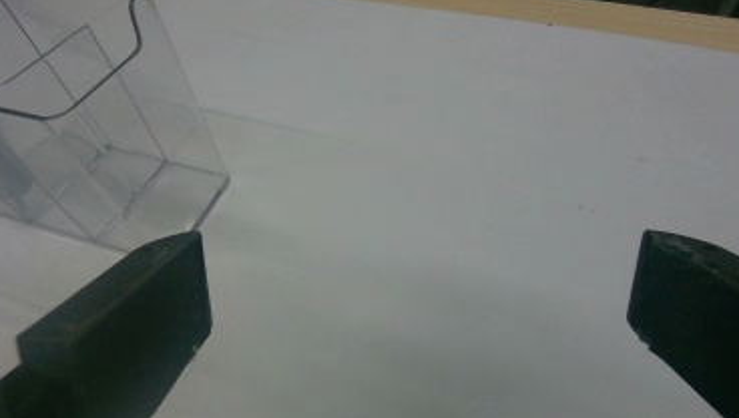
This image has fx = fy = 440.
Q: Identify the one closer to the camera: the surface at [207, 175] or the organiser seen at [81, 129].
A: the organiser seen at [81, 129]
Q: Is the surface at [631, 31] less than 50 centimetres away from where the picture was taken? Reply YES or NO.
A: YES
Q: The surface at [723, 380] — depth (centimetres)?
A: 6.7 centimetres
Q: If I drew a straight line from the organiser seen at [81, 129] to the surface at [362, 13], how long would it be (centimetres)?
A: 24.4 centimetres
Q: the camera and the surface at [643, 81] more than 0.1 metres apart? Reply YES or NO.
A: YES
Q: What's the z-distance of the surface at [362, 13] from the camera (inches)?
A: 13.3 inches
